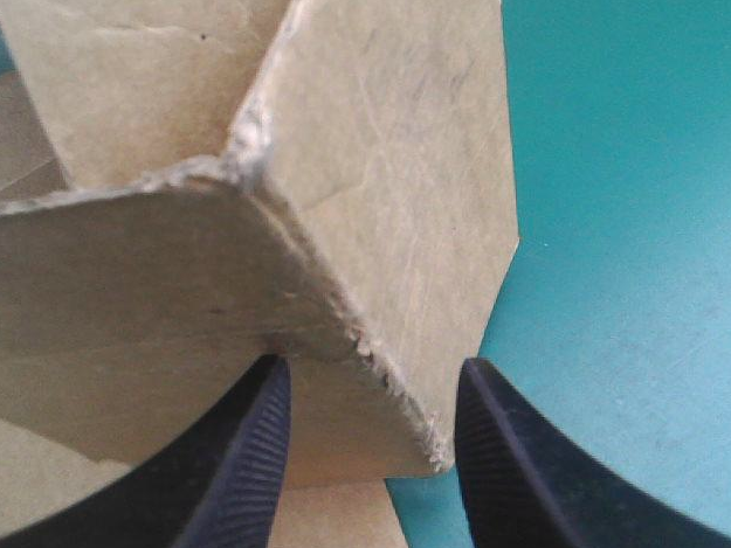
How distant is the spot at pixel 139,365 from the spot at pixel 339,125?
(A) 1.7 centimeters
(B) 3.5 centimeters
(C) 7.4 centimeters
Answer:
C
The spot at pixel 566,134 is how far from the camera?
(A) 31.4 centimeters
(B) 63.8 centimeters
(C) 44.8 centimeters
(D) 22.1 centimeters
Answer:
A
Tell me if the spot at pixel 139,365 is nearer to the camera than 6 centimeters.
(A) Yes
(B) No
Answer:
B
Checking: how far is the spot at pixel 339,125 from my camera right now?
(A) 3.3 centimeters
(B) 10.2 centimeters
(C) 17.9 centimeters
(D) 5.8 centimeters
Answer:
B
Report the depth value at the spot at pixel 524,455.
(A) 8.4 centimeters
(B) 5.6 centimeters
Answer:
A
